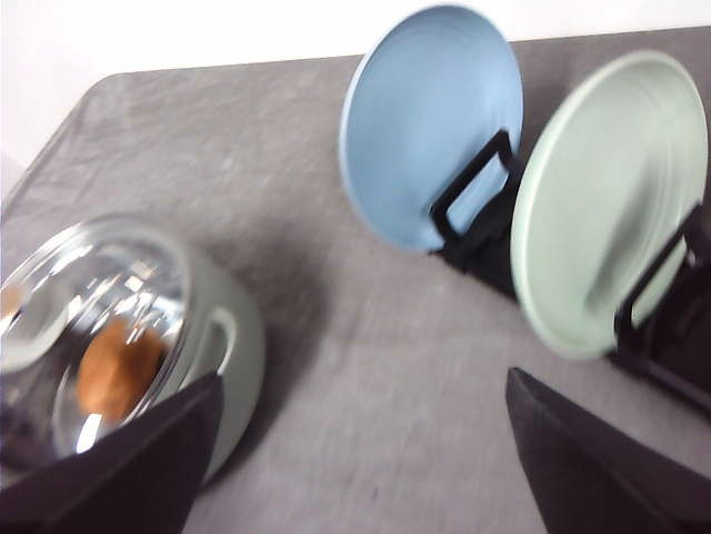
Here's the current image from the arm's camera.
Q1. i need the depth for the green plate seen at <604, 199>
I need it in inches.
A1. Measured from the camera, the green plate seen at <604, 199> is 14.4 in away.

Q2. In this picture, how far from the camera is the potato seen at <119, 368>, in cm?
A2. The z-distance from the camera to the potato seen at <119, 368> is 43.3 cm.

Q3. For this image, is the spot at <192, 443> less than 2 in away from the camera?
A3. No.

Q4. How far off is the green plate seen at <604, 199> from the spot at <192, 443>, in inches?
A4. The actual distance between the spot at <192, 443> and the green plate seen at <604, 199> is close to 13.6 in.

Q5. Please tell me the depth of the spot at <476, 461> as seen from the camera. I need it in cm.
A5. The camera is separated from the spot at <476, 461> by 38.9 cm.

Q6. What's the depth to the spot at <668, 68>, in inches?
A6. The range from the camera to the spot at <668, 68> is 12.7 in.

